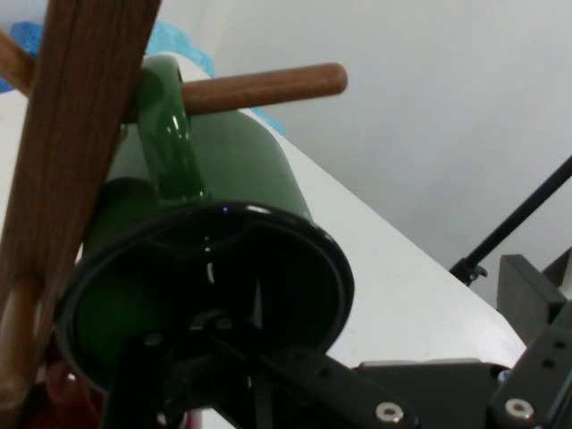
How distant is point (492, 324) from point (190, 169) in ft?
1.897

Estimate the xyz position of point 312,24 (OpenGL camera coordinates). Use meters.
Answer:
(0.047, 0.349, -1.000)

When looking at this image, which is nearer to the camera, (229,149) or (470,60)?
(229,149)

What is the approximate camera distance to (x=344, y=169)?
1125mm

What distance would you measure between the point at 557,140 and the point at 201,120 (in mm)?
898

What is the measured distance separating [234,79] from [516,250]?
39.79 inches

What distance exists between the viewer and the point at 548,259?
1.035 m

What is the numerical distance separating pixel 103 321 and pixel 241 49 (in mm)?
977

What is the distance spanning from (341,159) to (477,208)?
0.282 meters

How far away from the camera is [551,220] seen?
98.6 cm

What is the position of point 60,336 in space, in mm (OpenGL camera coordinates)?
(-66, -36, -159)

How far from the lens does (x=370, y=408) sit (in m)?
0.096

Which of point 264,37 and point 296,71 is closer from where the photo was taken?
point 296,71

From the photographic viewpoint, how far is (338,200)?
0.667 meters

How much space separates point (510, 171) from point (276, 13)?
0.519 meters

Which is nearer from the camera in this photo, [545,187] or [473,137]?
[545,187]

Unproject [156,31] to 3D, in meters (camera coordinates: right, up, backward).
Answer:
(-0.189, 0.266, -0.795)

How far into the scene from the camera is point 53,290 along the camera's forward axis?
183mm

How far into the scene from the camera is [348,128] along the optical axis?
3.525 feet

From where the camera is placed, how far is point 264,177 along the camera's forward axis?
0.544 feet

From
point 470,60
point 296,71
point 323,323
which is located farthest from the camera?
point 470,60

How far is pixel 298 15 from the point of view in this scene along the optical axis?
100.2 centimetres

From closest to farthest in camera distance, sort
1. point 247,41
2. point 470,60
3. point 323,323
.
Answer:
point 323,323
point 470,60
point 247,41
